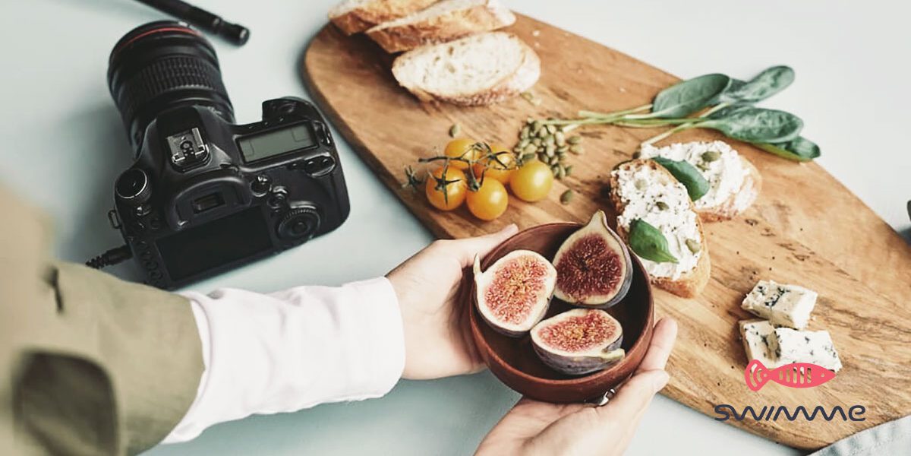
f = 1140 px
<question>How wide is the baguette slice at column 469, row 70 where the fingers would close on it (mm)? Digits only.</question>
<answer>55</answer>
<question>What gripper opening do I need for the camera lens (mm)? Digits only.</question>
<answer>83</answer>
<question>How broad is the dslr camera at column 213, row 163 (mm)? Digits only.</question>
<answer>154</answer>
